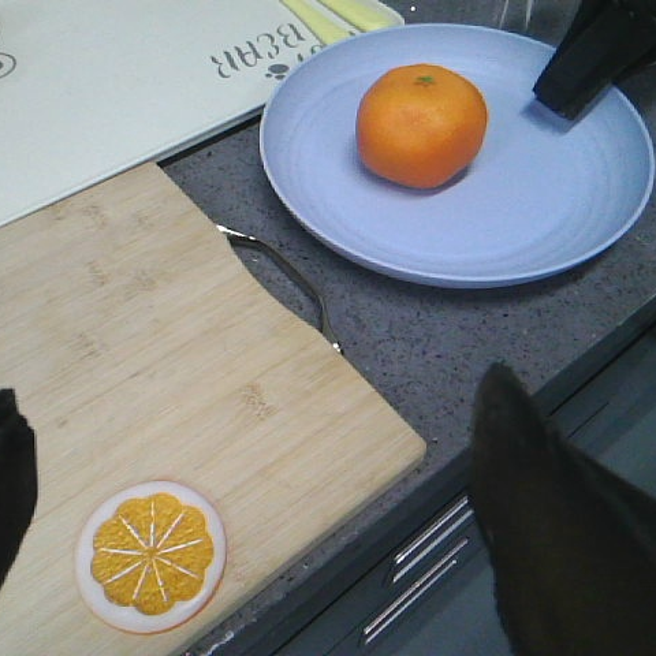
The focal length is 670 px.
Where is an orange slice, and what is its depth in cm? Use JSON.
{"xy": [151, 547], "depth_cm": 26.4}
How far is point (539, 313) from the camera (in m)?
0.355
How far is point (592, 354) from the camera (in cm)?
34.9
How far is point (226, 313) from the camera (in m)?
0.338
